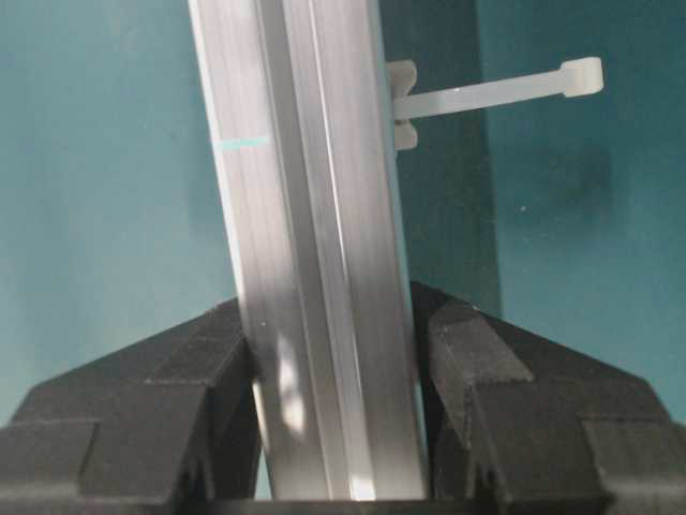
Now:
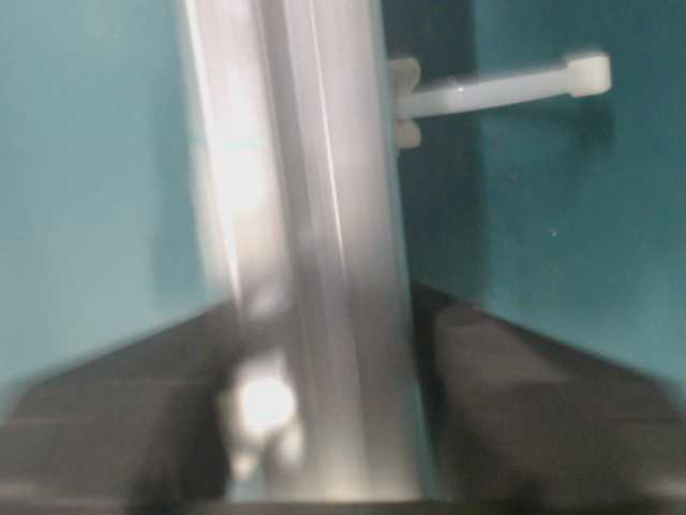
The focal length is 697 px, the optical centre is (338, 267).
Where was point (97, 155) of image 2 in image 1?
[117, 136]
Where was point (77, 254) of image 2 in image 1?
[100, 226]
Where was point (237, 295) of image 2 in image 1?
moved
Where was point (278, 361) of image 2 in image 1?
moved
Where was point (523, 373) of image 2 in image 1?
on the gripper
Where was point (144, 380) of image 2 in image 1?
on the gripper
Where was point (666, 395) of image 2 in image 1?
on the gripper
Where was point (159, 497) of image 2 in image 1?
on the gripper
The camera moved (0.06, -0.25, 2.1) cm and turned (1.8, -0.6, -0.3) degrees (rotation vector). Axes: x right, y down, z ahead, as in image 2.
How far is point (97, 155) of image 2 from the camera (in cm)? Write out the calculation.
Match in image 1: (117, 136)
Lens distortion: small
Without the rotation = (117, 136) rotated by (-1.8, 0.6, 0.3) degrees = (127, 158)
Parallax in x = 127 - 97 = 30 px
Pixels from centre = 127 - 338 = -211 px
Depth = (focal length × move right - pixels from centre × move ahead) / parallax = (697 × 0.06 - (-211) × 2.1) / 30 = (41.82 - (-443.1)) / 30 = 484.92 / 30 = 16.2 cm
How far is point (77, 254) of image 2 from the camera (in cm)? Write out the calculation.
Match in image 1: (100, 226)
Lens distortion: small
Without the rotation = (100, 226) rotated by (-1.8, 0.6, 0.3) degrees = (109, 247)
Parallax in x = 109 - 77 = 32 px
Pixels from centre = 109 - 338 = -229 px
Depth = (focal length × move right - pixels from centre × move ahead) / parallax = (697 × 0.06 - (-229) × 2.1) / 32 = (41.82 - (-480.9)) / 32 = 522.72 / 32 = 16.3 cm
